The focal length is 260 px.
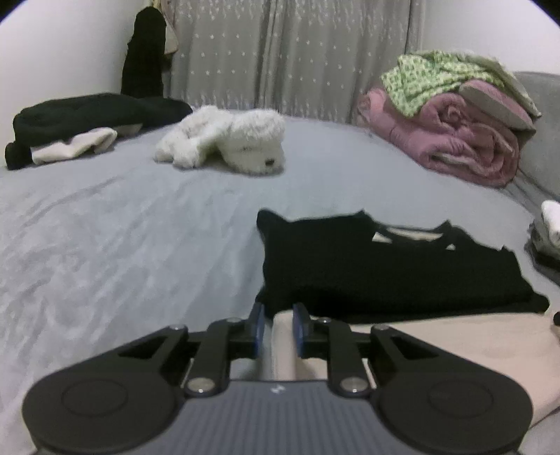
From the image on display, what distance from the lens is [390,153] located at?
790 millimetres

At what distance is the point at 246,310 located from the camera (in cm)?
19.1

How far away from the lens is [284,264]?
0.205 m

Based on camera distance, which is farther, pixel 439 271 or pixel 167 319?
pixel 439 271

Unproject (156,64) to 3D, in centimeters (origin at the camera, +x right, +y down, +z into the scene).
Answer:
(-102.3, -152.3, 163.1)

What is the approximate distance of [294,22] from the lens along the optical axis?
1.525 meters

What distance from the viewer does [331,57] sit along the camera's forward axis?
1.716m

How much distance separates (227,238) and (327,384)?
22.0cm

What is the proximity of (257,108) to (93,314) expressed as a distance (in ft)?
7.124

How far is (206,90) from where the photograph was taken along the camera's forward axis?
6.171ft

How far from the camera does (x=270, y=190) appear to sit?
0.385 m

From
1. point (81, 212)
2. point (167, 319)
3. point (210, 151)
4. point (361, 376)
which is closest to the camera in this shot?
point (361, 376)

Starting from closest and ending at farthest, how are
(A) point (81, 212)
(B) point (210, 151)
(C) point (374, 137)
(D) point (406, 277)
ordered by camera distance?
(D) point (406, 277)
(A) point (81, 212)
(B) point (210, 151)
(C) point (374, 137)

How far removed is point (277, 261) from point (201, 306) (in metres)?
0.069

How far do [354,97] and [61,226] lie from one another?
7.334 feet

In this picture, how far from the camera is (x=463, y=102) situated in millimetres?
620

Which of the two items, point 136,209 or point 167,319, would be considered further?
point 136,209

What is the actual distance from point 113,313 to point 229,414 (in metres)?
0.161

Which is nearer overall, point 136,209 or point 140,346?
point 140,346

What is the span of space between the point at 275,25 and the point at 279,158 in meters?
1.923

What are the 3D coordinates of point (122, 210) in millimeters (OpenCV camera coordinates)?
(-194, -45, 284)

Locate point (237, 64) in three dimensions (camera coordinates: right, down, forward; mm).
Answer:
(-333, -1492, 1759)

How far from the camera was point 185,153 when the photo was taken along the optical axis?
0.408m
